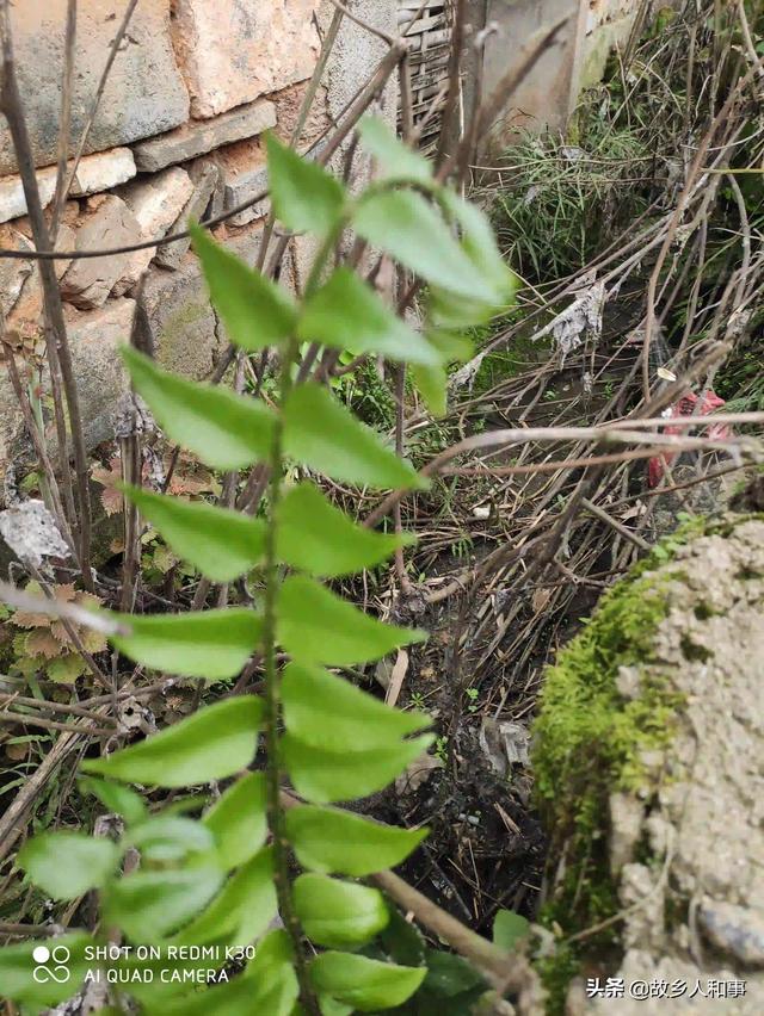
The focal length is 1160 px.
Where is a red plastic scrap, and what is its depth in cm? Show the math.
Location: (687, 410)
Opposite edges: (647, 482), (716, 395)
Size in pixels = √((716 − 647)² + (482 − 395)²) = 111 px
Actual size ≈ 16.0 cm
Distance = focal length × actual size ÷ size in pixels = 1160 × 16.0 ÷ 111 = 167.2 cm
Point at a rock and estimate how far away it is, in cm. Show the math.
Location: (100, 365)
Opposite edges: (93, 446), (110, 301)
Size in pixels = √((110 − 93)² + (446 − 301)²) = 146 px
Actual size ≈ 21.7 cm
Distance = focal length × actual size ÷ size in pixels = 1160 × 21.7 ÷ 146 = 172.4 cm
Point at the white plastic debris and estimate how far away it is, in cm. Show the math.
Location: (578, 318)
Opposite edges: (558, 352), (603, 283)
Size in pixels = √((603 − 558)² + (352 − 283)²) = 82 px
Actual size ≈ 12.3 cm
Distance = focal length × actual size ÷ size in pixels = 1160 × 12.3 ÷ 82 = 174.0 cm
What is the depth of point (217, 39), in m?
1.76
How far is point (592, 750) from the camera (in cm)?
95.0
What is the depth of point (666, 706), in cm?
94.4
